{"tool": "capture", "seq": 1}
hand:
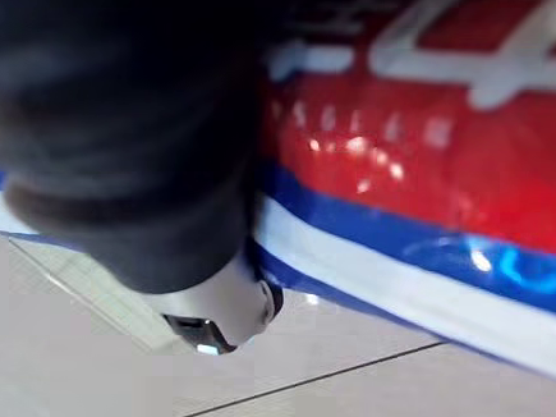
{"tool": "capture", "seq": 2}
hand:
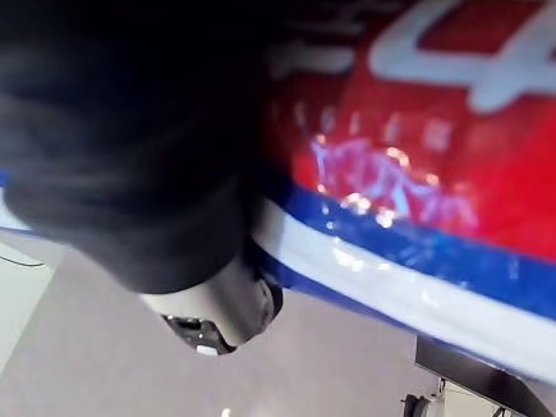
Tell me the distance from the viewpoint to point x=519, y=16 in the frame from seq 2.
5.2 cm.
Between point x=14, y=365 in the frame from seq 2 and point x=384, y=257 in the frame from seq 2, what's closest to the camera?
Point x=384, y=257 in the frame from seq 2.
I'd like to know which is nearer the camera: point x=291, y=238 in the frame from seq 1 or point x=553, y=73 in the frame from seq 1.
Point x=553, y=73 in the frame from seq 1.
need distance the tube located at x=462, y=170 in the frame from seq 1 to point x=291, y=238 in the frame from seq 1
3.3 cm.
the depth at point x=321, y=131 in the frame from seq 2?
6.3 cm.
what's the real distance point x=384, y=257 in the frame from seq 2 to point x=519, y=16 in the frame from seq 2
3.7 cm.
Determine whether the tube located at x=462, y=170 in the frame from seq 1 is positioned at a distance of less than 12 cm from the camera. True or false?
True.
